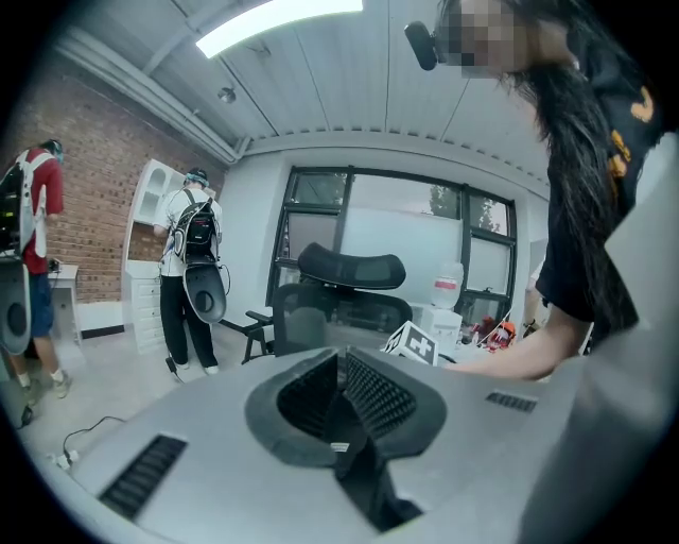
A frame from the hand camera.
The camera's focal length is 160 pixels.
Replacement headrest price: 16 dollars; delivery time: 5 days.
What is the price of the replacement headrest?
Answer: 16 dollars
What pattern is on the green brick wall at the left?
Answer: The brick wall is not green; it is reddish-brown.
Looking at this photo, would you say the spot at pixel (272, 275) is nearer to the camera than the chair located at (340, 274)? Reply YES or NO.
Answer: NO
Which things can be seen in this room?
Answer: In view are an office chair, people wearing backpacks, a water dispenser, windows, a white cabinet and a ceiling light.
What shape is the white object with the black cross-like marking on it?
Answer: A cube
